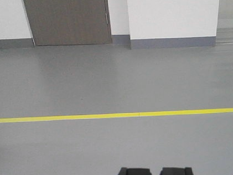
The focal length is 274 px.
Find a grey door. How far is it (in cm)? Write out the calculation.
Position in the image: (67, 18)
Edges: (28, 20), (109, 20)
Apparent size = 109 - 28 = 81 px
True size: about 91.3 cm
Distance from the camera = focal length * true size / apparent size = 274 * 91.3 / 81 = 308.8 cm
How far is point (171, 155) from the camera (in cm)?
149.6
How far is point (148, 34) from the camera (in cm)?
301.8
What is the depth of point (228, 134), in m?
1.642
